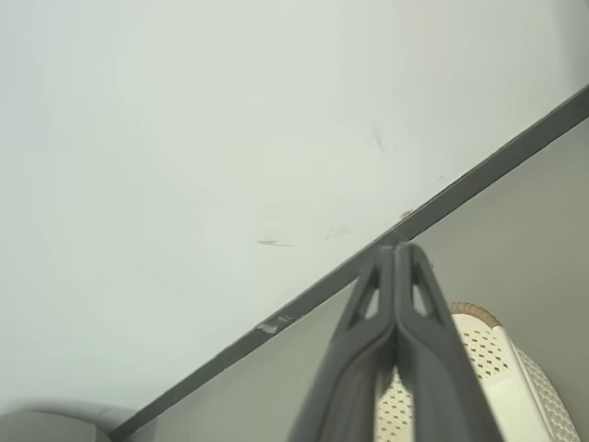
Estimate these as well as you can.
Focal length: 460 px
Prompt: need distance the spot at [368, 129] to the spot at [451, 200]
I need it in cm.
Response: About 18.5 cm

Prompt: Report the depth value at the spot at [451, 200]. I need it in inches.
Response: About 26.6 in

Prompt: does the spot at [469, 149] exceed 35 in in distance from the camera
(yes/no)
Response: No

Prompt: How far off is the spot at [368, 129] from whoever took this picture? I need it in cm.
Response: About 59.4 cm

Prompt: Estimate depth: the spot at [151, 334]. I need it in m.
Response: About 0.937 m

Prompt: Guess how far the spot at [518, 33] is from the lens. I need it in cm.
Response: About 49.5 cm

